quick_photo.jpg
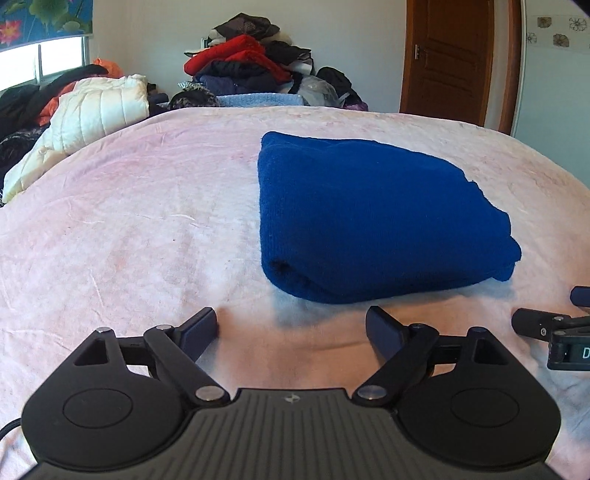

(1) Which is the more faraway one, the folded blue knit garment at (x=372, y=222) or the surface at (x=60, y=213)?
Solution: The surface at (x=60, y=213)
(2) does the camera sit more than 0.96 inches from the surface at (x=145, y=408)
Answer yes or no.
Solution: Yes
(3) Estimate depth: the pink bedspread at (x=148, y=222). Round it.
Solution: 9 inches
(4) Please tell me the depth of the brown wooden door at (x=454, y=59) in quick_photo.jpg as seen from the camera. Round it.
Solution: 58 inches
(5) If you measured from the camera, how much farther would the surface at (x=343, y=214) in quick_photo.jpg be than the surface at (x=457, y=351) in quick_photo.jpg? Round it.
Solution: 3 inches
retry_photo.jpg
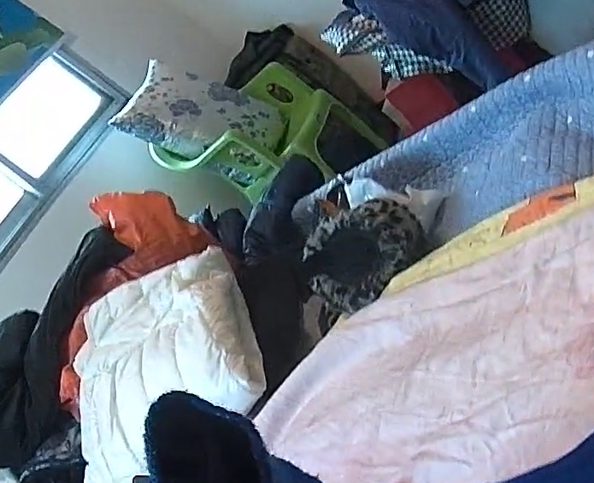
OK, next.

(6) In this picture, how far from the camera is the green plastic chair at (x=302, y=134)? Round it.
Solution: 85 inches
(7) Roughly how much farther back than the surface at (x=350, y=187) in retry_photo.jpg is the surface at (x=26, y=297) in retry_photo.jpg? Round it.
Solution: 48 inches
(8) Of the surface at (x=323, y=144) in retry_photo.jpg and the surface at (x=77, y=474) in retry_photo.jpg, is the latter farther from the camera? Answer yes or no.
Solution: No
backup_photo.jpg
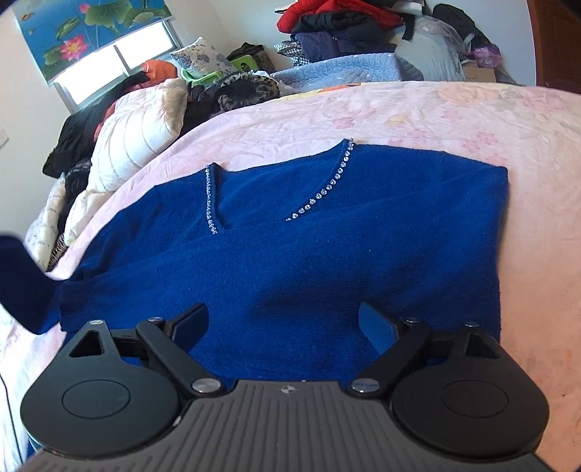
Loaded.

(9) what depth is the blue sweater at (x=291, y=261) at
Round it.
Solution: 7 inches
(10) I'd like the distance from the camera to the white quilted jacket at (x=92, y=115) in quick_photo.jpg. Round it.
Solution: 16 inches
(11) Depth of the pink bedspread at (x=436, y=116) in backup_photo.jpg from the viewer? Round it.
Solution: 10 inches
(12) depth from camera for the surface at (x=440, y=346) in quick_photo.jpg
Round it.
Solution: 3 inches
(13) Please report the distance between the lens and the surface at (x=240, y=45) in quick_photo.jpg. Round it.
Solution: 44 inches
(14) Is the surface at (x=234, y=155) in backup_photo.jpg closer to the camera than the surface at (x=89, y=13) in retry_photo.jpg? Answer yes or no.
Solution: Yes
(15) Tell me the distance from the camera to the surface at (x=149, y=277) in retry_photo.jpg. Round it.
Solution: 32 inches
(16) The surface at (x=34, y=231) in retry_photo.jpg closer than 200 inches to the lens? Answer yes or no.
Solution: Yes
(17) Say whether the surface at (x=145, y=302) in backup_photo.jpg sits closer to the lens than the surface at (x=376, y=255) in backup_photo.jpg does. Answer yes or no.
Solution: No
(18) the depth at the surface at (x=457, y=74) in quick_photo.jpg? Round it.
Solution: 60 inches
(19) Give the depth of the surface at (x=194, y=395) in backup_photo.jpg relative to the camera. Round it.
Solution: 2 inches
